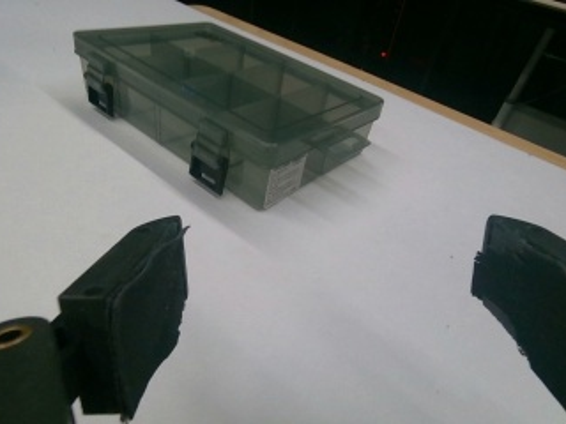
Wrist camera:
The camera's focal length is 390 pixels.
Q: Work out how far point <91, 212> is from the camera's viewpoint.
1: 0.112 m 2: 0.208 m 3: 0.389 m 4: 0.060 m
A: 2: 0.208 m
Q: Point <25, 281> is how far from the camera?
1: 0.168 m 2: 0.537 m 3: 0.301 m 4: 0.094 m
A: 1: 0.168 m
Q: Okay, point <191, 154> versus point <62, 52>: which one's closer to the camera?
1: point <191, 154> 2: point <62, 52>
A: 1: point <191, 154>
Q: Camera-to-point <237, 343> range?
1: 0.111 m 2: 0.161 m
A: 2: 0.161 m
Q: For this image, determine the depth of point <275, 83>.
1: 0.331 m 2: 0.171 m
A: 1: 0.331 m
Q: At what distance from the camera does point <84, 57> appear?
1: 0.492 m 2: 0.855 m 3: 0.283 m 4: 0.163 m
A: 3: 0.283 m
